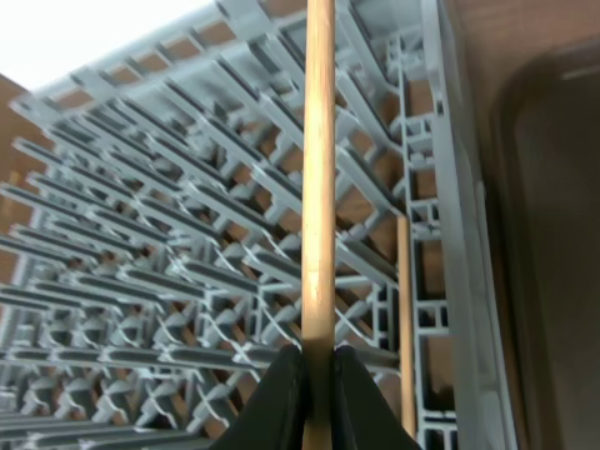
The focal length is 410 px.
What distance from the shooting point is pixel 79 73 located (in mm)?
405

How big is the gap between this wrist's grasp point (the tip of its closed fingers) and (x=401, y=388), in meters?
0.17

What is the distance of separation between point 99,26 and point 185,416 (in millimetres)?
484

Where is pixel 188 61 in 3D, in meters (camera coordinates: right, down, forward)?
(-0.105, -0.153, 0.383)

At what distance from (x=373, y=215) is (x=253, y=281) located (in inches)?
4.04

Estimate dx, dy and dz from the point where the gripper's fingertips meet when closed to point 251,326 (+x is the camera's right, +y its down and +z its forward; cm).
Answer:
(-3.8, 4.2, 20.9)

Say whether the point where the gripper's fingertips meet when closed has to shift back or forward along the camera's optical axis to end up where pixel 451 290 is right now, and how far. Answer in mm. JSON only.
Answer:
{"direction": "forward", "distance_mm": 62}

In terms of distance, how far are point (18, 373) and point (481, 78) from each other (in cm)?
51.5

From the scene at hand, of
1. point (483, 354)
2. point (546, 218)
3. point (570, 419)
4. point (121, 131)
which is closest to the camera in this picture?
point (483, 354)

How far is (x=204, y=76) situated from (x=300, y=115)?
0.346 feet

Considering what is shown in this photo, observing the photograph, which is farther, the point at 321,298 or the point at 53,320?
the point at 53,320

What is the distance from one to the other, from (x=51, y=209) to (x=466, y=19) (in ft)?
1.51

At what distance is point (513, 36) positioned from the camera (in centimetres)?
29.3

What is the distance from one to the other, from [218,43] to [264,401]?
0.36 m

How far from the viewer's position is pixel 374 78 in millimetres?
325

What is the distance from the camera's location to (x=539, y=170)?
0.25m

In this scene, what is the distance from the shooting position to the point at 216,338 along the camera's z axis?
31.5 centimetres

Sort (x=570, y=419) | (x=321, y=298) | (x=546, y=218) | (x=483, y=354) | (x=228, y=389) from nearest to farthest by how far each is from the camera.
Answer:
(x=321, y=298)
(x=483, y=354)
(x=570, y=419)
(x=546, y=218)
(x=228, y=389)

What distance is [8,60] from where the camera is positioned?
1.935 feet

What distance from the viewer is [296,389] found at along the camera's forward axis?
0.08 meters

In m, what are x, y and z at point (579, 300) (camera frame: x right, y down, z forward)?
(0.152, 0.041, 0.214)

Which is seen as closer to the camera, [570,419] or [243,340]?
[570,419]

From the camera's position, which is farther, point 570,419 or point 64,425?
point 64,425

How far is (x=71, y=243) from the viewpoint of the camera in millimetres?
418

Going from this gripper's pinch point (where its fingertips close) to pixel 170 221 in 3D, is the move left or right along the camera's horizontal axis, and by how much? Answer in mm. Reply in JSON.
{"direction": "left", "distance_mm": 103}

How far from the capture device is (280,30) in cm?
33.7

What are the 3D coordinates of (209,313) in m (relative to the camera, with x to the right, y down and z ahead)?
(-0.071, 0.069, 0.319)
